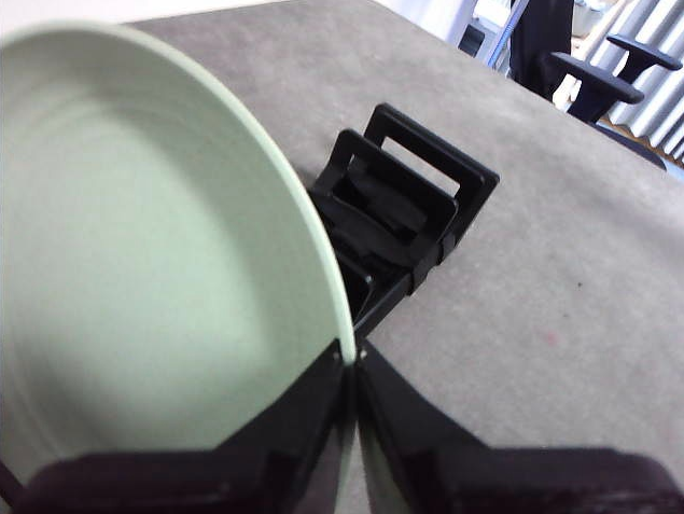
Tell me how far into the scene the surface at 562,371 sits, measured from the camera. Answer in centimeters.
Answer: approx. 36.4 cm
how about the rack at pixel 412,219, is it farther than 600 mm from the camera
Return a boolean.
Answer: false
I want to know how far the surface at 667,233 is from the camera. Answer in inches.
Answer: approx. 22.0 in
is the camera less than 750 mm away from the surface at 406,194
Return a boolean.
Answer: true
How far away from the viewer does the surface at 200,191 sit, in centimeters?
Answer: approx. 15.4 cm
